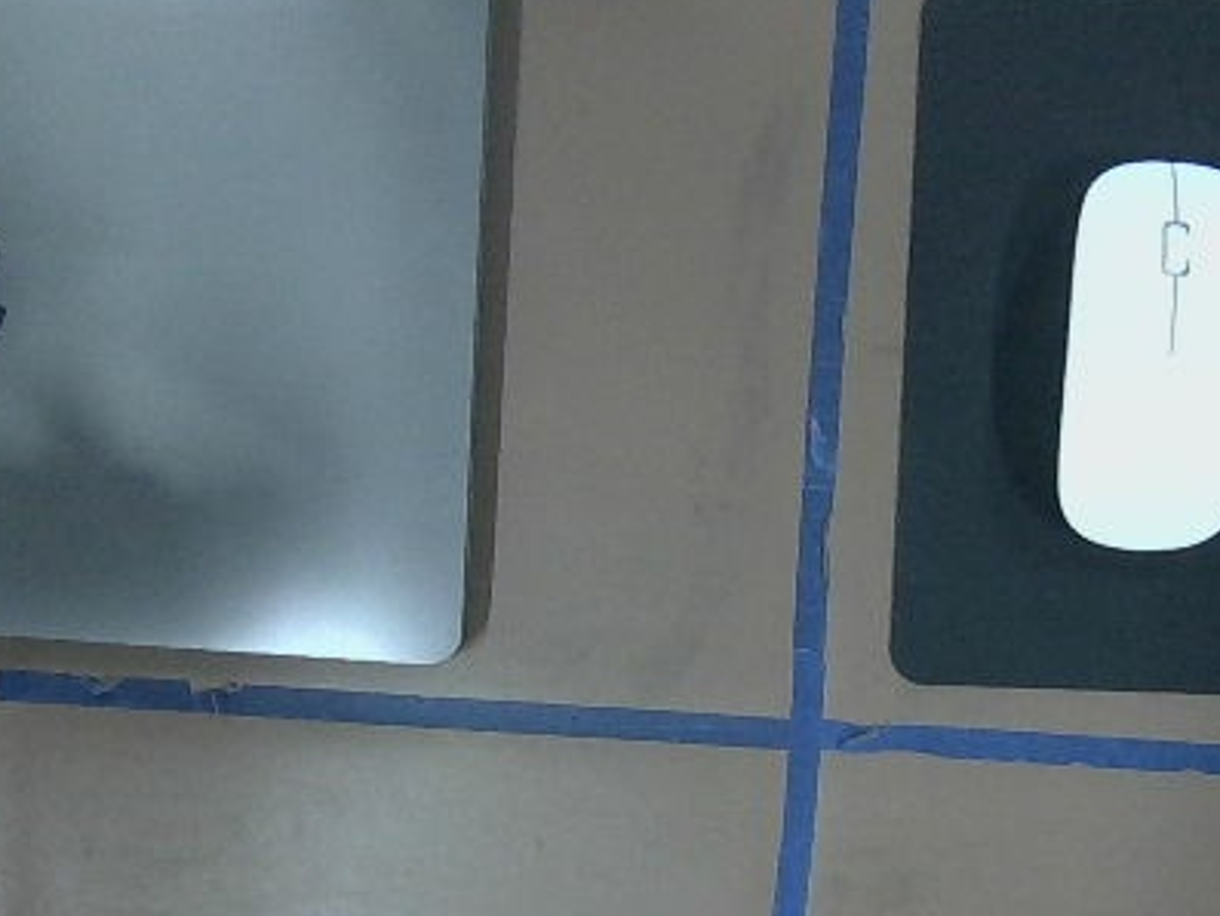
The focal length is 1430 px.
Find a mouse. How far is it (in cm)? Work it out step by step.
Location: (1172, 247)
Endpoints: (1150, 552), (1182, 160)
Span in pixels = √((1182 − 1150)² + (552 − 160)²) = 393 px
True span ≈ 11.2 cm
Depth = focal length × true span ÷ span in pixels = 1430 × 11.2 ÷ 393 = 40.8 cm
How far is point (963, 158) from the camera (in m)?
0.42
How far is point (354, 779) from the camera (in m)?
0.45
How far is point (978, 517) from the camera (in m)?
0.44
